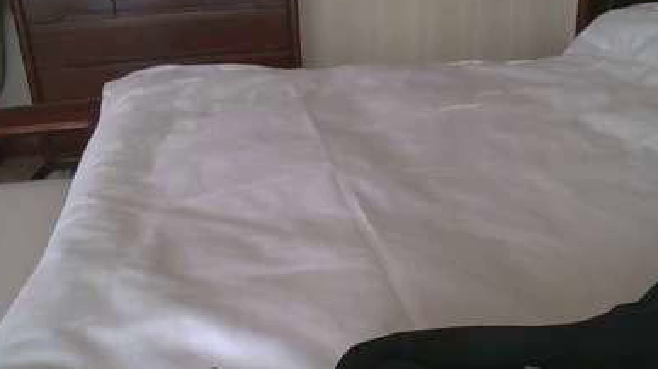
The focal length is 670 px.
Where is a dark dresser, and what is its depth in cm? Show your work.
Location: (101, 19)
Edges: (19, 34), (297, 9)
Size in pixels = √((297 − 19)² + (34 − 9)²) = 279 px
Physical size ≈ 113.5 cm
Depth = focal length × physical size ÷ size in pixels = 670 × 113.5 ÷ 279 = 272.6 cm
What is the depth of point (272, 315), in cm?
46.1
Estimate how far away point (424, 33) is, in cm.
347.6
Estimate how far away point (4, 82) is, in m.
3.111
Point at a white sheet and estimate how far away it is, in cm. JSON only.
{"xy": [259, 220], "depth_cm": 64.4}
